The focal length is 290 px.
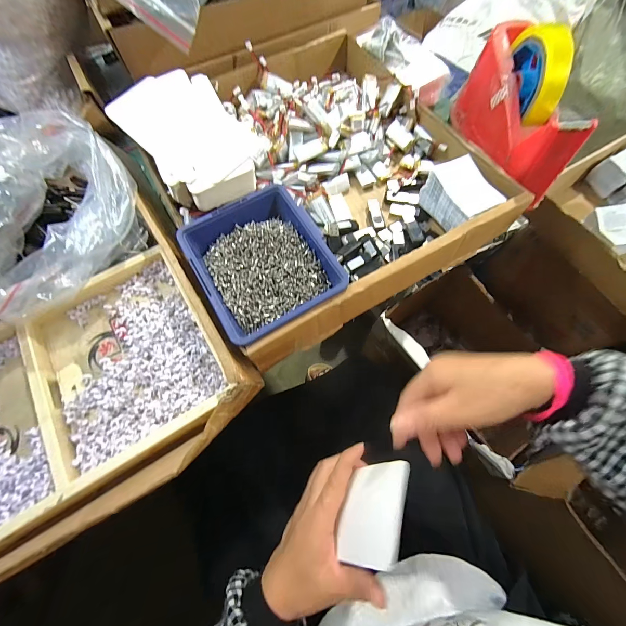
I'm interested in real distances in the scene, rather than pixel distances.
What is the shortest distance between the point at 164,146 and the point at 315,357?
2.763 ft

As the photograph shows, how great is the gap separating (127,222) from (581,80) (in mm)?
1246

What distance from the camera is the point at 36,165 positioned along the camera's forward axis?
0.347 meters

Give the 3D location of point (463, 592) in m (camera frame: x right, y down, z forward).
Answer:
(0.148, 0.275, 0.286)

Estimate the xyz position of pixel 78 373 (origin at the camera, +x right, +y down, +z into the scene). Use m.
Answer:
(-0.238, 0.061, 0.296)

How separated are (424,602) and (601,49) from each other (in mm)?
1333

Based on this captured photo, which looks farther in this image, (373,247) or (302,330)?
(373,247)

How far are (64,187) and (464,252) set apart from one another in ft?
1.713

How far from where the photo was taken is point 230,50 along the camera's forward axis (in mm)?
407

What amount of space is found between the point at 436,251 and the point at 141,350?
31.5 centimetres

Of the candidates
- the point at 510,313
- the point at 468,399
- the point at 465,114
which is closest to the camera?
the point at 468,399

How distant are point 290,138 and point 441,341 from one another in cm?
80.5

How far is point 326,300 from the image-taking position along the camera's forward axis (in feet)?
0.884

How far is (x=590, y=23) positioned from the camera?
0.812 meters

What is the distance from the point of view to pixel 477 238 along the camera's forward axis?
318 mm

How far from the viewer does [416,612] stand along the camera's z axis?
0.895 ft

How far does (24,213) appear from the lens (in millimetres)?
337

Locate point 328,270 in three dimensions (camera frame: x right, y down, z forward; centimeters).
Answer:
(1.5, -4.3, 29.2)

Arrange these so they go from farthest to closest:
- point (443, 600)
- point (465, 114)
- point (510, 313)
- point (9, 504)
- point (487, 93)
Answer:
point (510, 313)
point (465, 114)
point (487, 93)
point (443, 600)
point (9, 504)

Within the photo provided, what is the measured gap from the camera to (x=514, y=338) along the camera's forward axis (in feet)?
2.405

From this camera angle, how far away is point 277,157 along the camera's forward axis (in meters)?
0.383

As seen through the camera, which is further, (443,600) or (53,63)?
(53,63)

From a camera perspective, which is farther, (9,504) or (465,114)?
(465,114)
